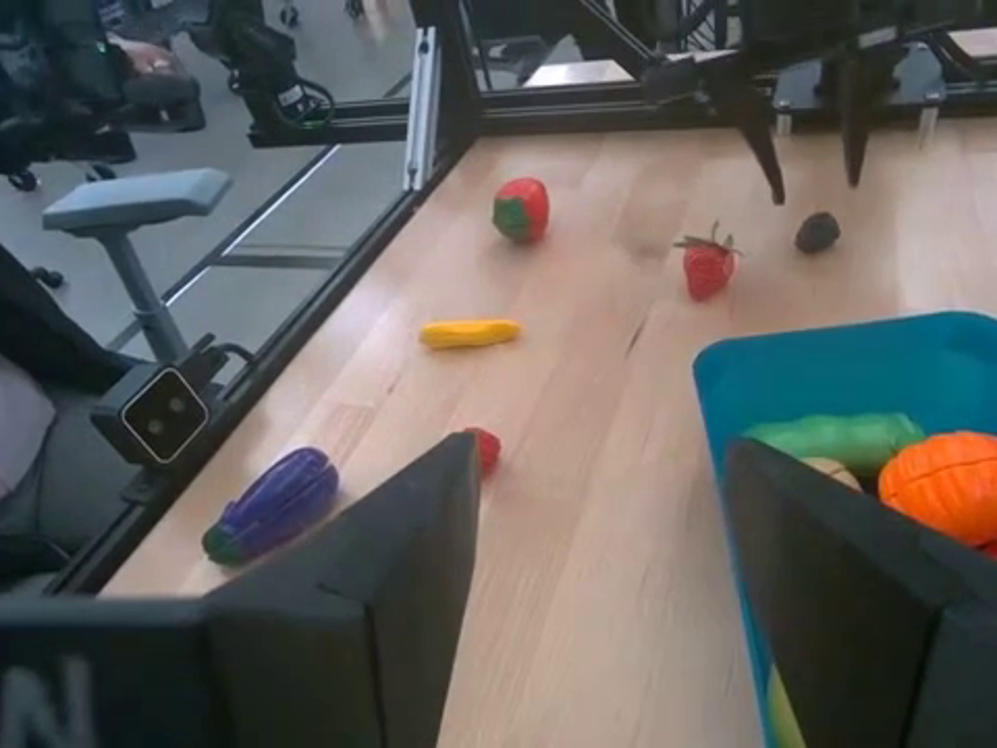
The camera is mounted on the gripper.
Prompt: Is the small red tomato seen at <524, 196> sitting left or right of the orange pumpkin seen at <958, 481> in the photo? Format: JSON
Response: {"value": "left"}

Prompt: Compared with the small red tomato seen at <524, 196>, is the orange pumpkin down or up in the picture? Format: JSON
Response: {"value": "down"}

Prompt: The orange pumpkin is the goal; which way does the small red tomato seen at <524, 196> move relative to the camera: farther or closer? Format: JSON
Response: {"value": "closer"}

